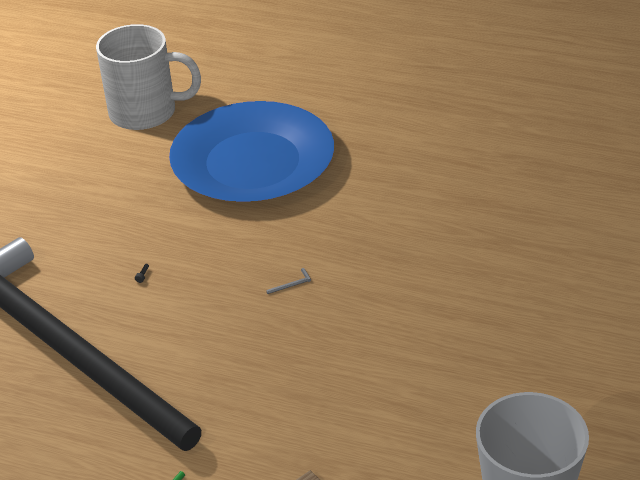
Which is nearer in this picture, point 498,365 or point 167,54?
point 498,365

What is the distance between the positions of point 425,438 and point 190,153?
470 millimetres

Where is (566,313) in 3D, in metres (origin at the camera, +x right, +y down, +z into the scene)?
(0.234, 0.070, 1.315)

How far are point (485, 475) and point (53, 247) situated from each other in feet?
1.850

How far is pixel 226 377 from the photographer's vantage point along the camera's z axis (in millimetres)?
1275

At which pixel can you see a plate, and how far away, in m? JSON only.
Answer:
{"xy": [251, 151], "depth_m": 1.525}

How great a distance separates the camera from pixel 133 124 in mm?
1569

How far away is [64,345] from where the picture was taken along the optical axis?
4.217 feet

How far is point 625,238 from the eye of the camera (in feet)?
4.564

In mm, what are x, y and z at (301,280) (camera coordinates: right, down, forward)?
(-18, 40, 1363)

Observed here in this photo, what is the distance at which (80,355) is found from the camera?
50.11 inches

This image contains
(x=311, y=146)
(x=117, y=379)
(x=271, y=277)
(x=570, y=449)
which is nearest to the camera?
(x=570, y=449)

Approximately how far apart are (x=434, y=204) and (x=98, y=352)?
392 millimetres

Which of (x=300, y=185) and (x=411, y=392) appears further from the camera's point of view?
(x=300, y=185)

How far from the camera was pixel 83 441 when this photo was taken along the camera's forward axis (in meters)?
1.225

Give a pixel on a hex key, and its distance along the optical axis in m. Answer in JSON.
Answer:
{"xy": [291, 284], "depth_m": 1.361}

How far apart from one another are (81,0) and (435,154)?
0.563 m

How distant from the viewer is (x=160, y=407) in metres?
1.216

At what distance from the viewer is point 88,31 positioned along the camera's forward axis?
1.737 metres
